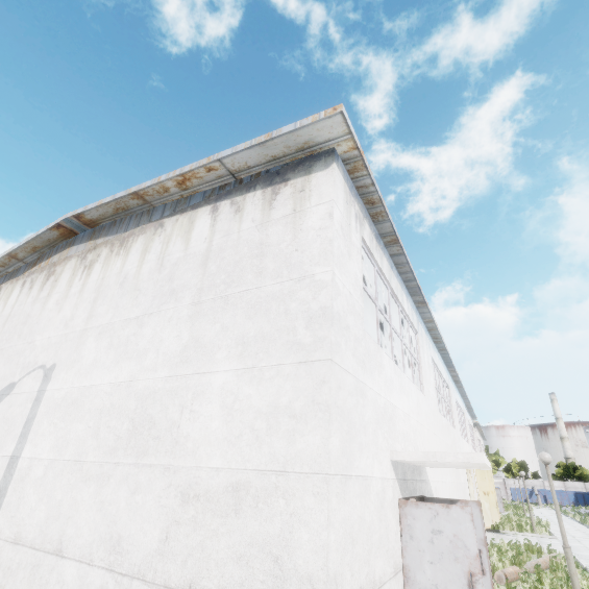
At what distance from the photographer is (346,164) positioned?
650cm

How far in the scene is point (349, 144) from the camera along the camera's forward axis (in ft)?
20.0

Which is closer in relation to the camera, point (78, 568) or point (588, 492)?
point (78, 568)

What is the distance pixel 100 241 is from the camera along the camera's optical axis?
31.2 feet

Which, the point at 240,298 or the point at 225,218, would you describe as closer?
the point at 240,298

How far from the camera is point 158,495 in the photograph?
466 centimetres

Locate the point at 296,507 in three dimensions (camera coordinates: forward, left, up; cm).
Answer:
(365, -3, -238)

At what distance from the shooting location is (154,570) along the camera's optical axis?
13.7ft

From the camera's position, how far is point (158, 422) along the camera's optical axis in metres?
5.29

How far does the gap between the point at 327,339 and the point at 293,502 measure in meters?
1.96

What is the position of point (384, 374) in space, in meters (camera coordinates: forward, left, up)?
(6.38, -1.76, -1.56)

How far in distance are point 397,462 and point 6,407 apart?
890 centimetres

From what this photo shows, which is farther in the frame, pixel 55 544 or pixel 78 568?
pixel 55 544

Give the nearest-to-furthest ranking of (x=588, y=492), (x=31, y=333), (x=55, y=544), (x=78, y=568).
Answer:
(x=78, y=568) → (x=55, y=544) → (x=31, y=333) → (x=588, y=492)

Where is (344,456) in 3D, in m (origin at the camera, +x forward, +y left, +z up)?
(4.10, -0.64, -2.03)

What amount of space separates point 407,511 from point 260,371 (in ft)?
12.2

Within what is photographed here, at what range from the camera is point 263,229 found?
6152mm

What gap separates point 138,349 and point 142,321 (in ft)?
2.03

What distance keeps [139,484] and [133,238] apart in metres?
5.83

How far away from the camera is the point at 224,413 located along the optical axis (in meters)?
4.73

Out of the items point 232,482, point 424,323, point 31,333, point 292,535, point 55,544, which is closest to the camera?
point 292,535

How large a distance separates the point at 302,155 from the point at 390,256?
388 cm

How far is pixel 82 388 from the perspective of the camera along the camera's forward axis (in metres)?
6.76
